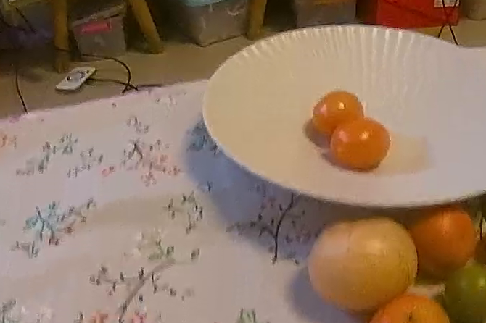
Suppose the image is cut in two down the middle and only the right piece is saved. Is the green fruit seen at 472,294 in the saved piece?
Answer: Yes.
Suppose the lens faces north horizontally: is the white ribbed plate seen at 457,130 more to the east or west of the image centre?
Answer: East.
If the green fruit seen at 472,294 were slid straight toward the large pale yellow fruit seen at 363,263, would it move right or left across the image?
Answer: Left.
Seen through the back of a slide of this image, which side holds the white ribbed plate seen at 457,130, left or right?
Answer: Left.
